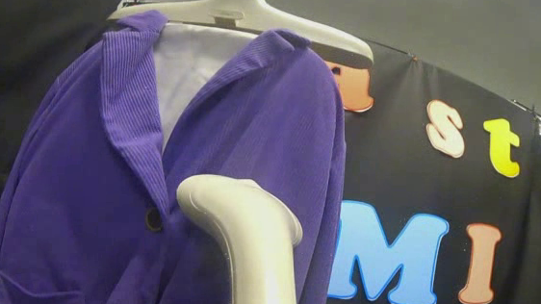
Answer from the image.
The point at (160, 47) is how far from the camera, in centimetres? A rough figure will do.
35cm
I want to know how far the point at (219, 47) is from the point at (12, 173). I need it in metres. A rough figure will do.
0.28m
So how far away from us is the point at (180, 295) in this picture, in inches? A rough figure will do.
8in
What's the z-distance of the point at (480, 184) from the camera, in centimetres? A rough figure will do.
87cm
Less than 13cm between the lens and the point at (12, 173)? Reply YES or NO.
NO
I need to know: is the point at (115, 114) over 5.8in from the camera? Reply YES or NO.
YES
